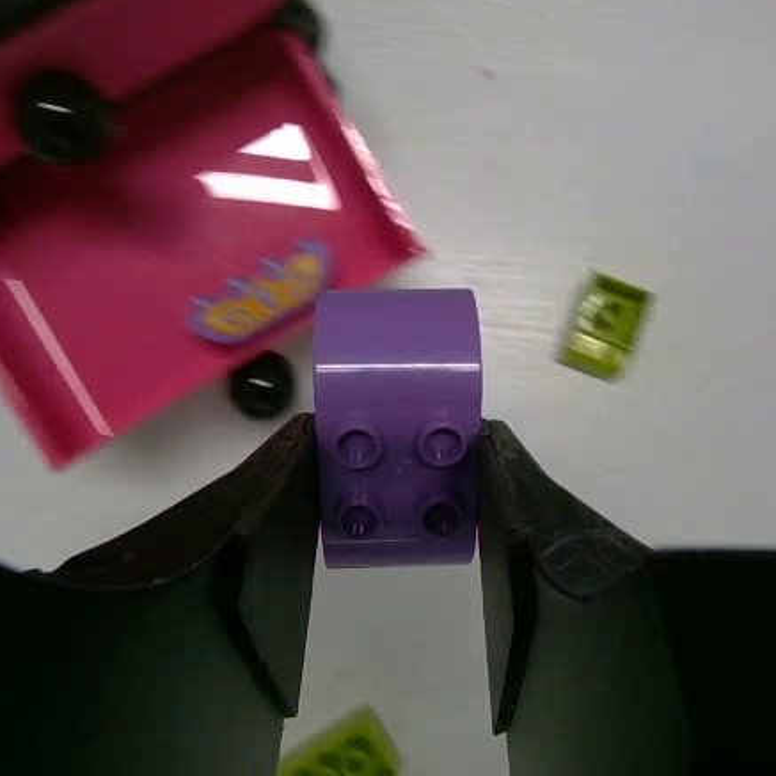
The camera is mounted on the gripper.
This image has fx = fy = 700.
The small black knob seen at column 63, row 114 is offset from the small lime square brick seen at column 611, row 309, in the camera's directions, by 8.5 inches to the left, 2.2 inches up and 5.1 inches back.
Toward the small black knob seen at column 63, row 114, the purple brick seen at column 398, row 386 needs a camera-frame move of 4.5 inches to the left, 3.4 inches up and 3.7 inches forward.
